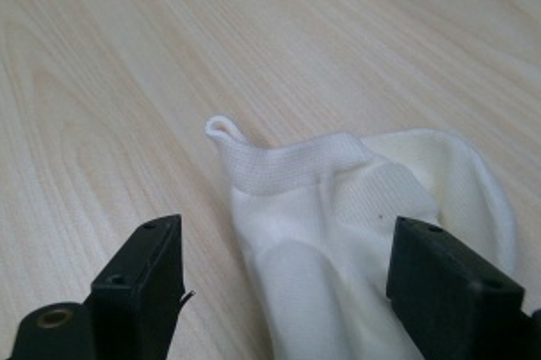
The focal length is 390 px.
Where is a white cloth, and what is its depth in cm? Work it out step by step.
Pixel: (322, 191)
Edge pixels: (249, 270), (501, 195)
Size in the image = √((501 − 249)² + (270 − 195)²) = 263 px
True size ≈ 7.6 cm
Distance from the camera = focal length × true size ÷ size in the image = 390 × 7.6 ÷ 263 = 11.3 cm
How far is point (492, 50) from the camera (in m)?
0.150
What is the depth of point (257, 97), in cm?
15.9
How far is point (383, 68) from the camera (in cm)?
15.5
